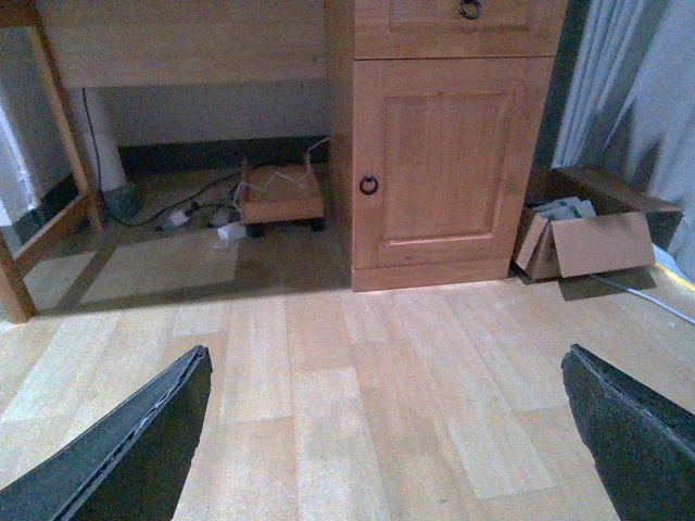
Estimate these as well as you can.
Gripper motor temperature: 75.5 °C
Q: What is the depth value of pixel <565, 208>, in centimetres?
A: 107.8
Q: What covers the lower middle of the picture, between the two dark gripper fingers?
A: A wooden floor.
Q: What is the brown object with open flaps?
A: It is an open cardboard box.
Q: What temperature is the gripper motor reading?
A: 75.5 °C
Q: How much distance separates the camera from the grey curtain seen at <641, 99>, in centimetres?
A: 108.0
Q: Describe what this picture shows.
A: A view low over a pale wood floor shows a wooden desk with a cupboard door, some cables underneath, an open box beside it, and two dark gripper fingers at the edges.
